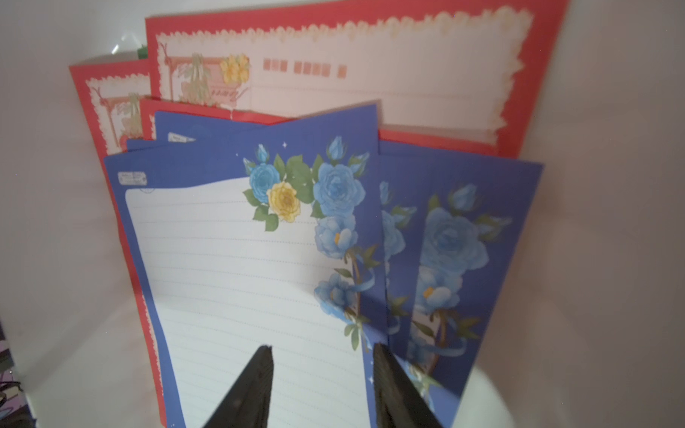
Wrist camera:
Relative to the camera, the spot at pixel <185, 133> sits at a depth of 11 cm.
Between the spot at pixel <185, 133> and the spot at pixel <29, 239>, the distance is 9 cm.
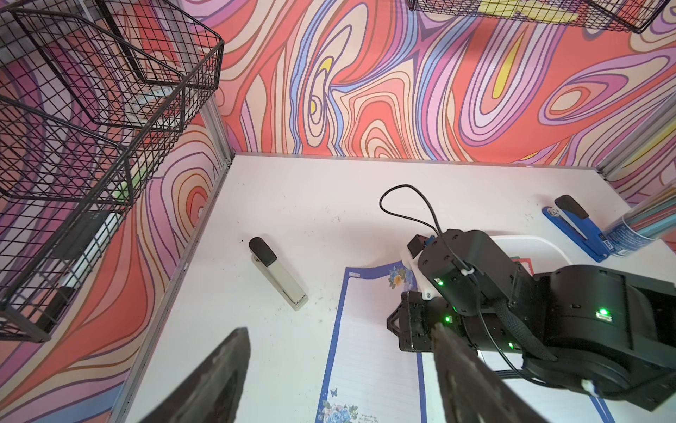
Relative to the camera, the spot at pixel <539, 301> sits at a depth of 21 cm.
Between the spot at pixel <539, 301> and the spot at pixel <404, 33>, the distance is 54 cm.
